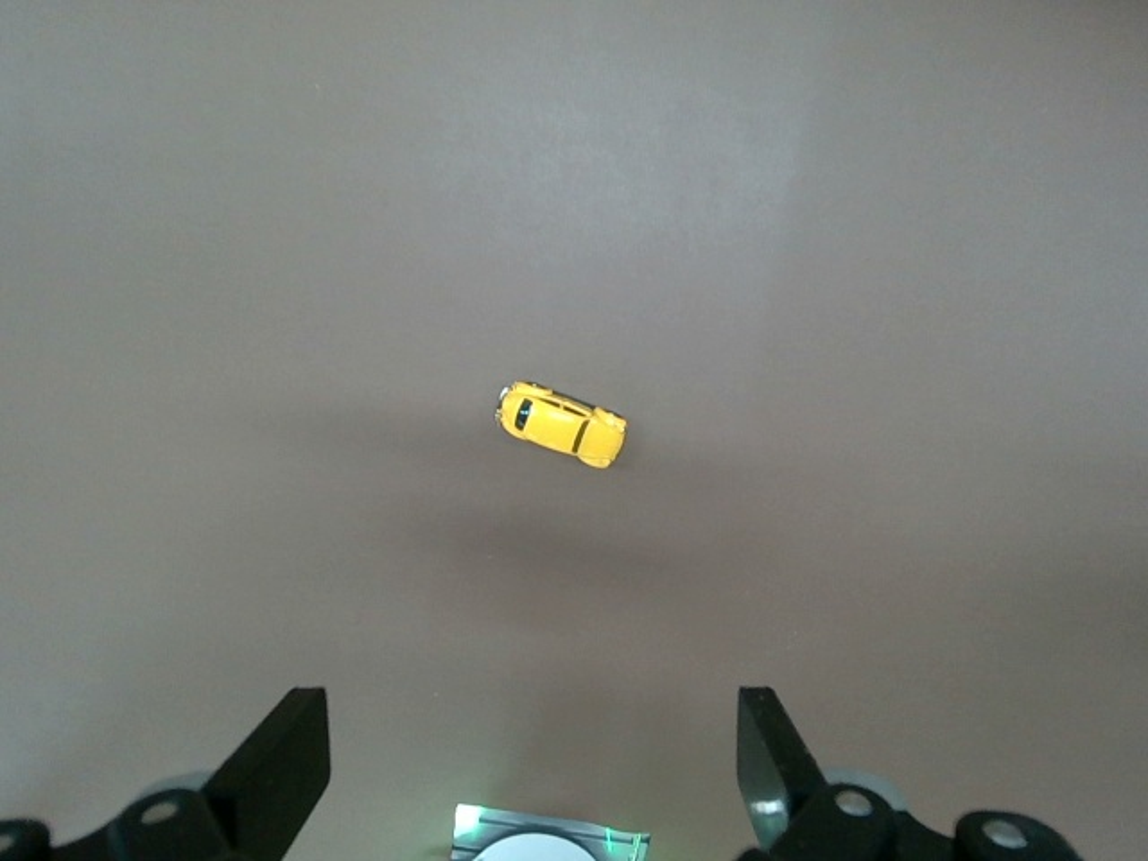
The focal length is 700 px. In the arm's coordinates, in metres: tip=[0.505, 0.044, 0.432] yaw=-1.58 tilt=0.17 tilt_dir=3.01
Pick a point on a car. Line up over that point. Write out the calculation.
Car: pixel (560, 424)
Where the gripper would land: (577, 379)
Error right in the image ≈ -0.014 m
Error up in the image ≈ -0.031 m
Image right, in the arm's axes = (cos(yaw), sin(yaw)) = (cos(-1.58), sin(-1.58)) = (-0.009, -1.000)
Image up, in the arm's axes = (-sin(yaw), cos(yaw)) = (1.000, -0.009)
Move = error right · image right + error up · image up = -0.014 · (-0.009, -1.000) + (-0.031) · (1.000, -0.009) = (-0.031, 0.014) m
Target = tip + move = (0.505, 0.044) + (-0.031, 0.014) = (0.474, 0.058) m
Length of the move = √((-0.031)² + 0.014²) = 0.034 m
Lined up before moving (within 0.02 m)? 0.034 ≥ 0.02, so no
